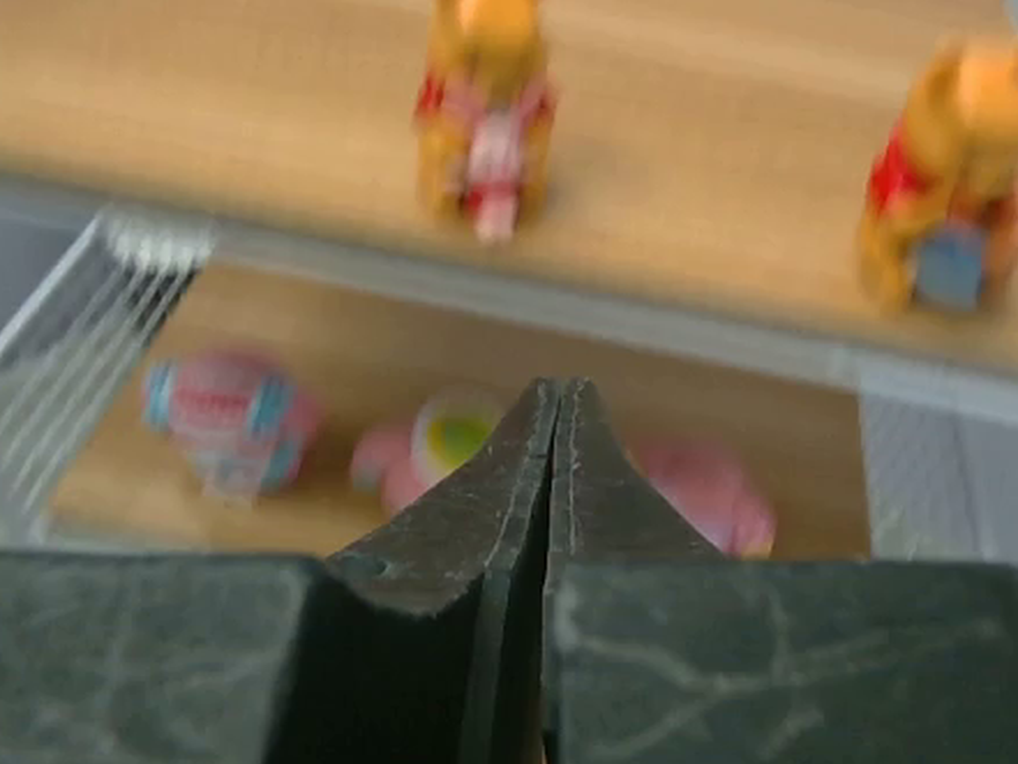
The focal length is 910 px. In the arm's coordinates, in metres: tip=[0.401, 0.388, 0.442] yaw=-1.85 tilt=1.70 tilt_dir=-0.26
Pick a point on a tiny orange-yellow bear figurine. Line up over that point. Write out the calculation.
Tiny orange-yellow bear figurine: at (485, 109)
Going straight down, the gripper lands at: (556, 425)
Offset right in the image: about -0.018 m
Offset up in the image: about 0.055 m
Image right, in the arm's axes = (cos(yaw), sin(yaw)) = (cos(-1.85), sin(-1.85)) = (-0.276, -0.961)
Image up, in the arm's axes = (-sin(yaw), cos(yaw)) = (0.961, -0.276)
Move = offset right * image right + offset up * image up = -0.018 * (-0.276, -0.961) + 0.055 * (0.961, -0.276) = (0.058, 0.002) m
Goal = tip + move = (0.401, 0.388) + (0.058, 0.002) = (0.459, 0.390) m
Length of the move = sqrt(0.058^2 + 0.002^2) = 0.058 m
Lined up to begin with (within 0.02 m)? 0.058 >= 0.02, so no
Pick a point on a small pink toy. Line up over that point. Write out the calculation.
Small pink toy: at (243, 425)
Going straight down, the gripper lands at: (556, 425)
Offset right in the image: about -0.091 m
Offset up in the image: about 0.081 m
Image right, in the arm's axes = (cos(yaw), sin(yaw)) = (cos(-1.85), sin(-1.85)) = (-0.276, -0.961)
Image up, in the arm's axes = (-sin(yaw), cos(yaw)) = (0.961, -0.276)
Move = offset right * image right + offset up * image up = -0.091 * (-0.276, -0.961) + 0.081 * (0.961, -0.276) = (0.103, 0.065) m
Goal = tip + move = (0.401, 0.388) + (0.103, 0.065) = (0.504, 0.453) m
Length of the move = sqrt(0.103^2 + 0.065^2) = 0.122 m
Lined up to begin with (within 0.02 m)? 0.122 >= 0.02, so no
